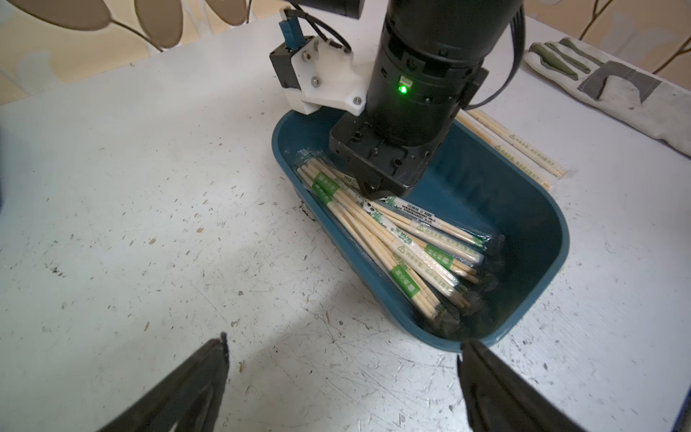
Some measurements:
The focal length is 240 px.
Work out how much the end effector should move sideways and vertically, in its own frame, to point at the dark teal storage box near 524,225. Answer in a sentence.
In gripper coordinates, pointing the fingers straight at the dark teal storage box near 524,225 calls for a shift of 6.5 inches to the right and 0.8 inches down.

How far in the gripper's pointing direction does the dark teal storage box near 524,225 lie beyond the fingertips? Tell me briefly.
5.2 inches ahead.

